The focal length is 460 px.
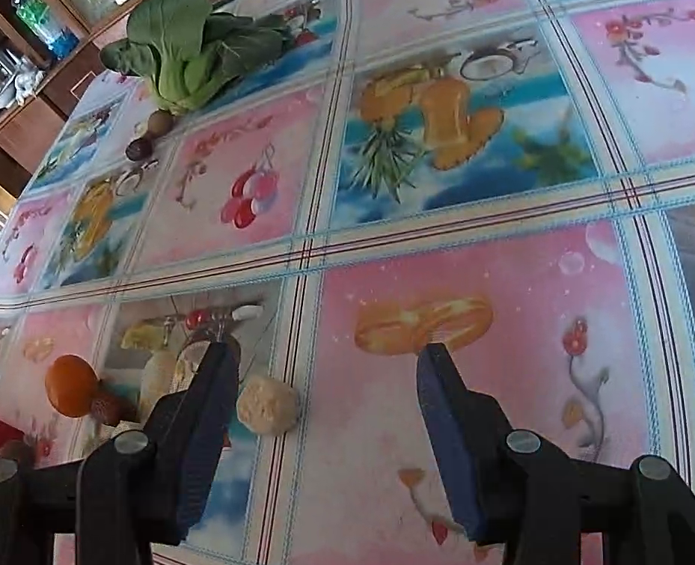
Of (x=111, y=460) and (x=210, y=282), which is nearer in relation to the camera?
(x=111, y=460)

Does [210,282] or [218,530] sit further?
[210,282]

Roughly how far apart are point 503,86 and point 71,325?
29.8cm

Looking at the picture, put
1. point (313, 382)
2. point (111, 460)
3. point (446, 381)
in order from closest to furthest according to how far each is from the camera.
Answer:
1. point (111, 460)
2. point (446, 381)
3. point (313, 382)

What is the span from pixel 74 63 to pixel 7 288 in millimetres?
1126

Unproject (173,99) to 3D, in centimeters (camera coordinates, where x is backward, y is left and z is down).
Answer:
(-32.0, 13.5, -14.0)

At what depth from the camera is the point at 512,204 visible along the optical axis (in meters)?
0.170

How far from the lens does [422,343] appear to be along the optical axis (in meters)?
0.161

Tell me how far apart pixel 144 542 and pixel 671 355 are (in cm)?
14.6

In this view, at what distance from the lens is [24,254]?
37.0 centimetres

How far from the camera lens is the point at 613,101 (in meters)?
0.170

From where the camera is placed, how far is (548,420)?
0.128 metres

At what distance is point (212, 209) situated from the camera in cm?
25.6

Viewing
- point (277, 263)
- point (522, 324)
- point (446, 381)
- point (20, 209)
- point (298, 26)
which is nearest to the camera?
point (446, 381)

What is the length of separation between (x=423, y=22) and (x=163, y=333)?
0.807 ft

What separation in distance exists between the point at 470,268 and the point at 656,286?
69 mm

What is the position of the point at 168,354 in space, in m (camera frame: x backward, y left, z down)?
(-0.214, 0.087, 0.037)

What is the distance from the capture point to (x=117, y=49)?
12.03 inches

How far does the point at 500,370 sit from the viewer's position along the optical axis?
0.143 metres

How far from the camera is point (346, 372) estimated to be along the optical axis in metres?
0.168

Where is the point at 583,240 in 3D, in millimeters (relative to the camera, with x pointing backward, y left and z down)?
(-150, -85, -13)

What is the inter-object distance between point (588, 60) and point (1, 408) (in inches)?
17.33

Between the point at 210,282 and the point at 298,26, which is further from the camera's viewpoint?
the point at 298,26
